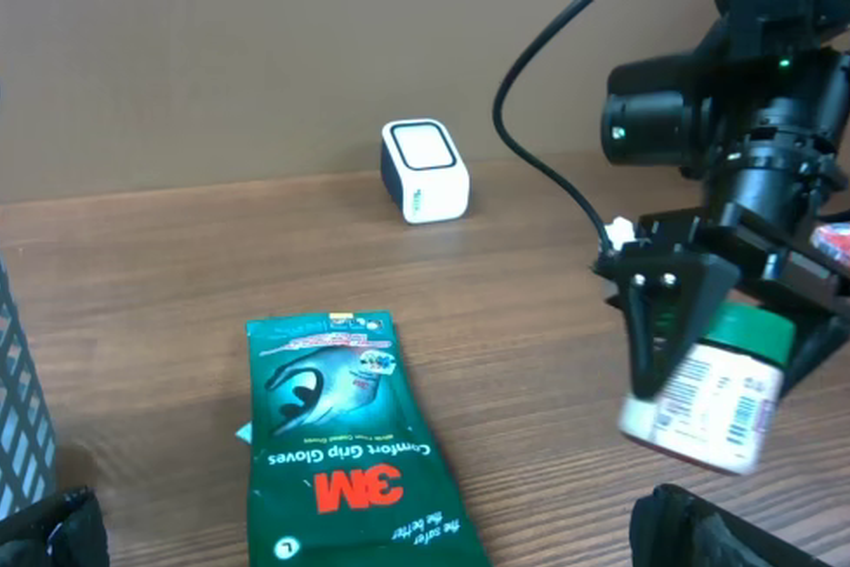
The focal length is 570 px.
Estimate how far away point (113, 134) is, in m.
0.68
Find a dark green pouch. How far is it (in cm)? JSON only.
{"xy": [362, 531], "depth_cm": 34.0}
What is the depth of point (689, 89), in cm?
33.3
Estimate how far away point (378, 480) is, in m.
0.37
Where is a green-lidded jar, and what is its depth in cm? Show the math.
Pixel: (706, 418)
Edge pixels: (681, 456), (737, 303)
Span in pixels = √((737 − 681)² + (456 − 303)²) = 163 px
Real span ≈ 8.2 cm
Depth = focal length × real span ÷ span in pixels = 570 × 8.2 ÷ 163 = 28.7 cm
